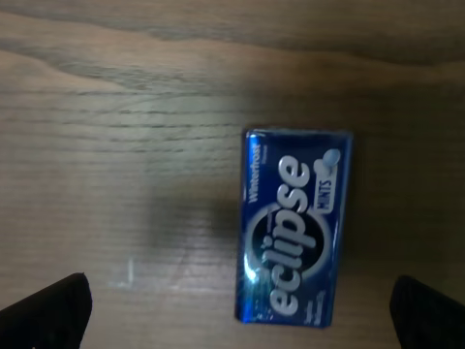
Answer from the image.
The maximum extent of the blue rectangular mint tin at 295,237 is roughly 3.0 in.
The width across the blue rectangular mint tin at 295,237 works out to 1.5 in.
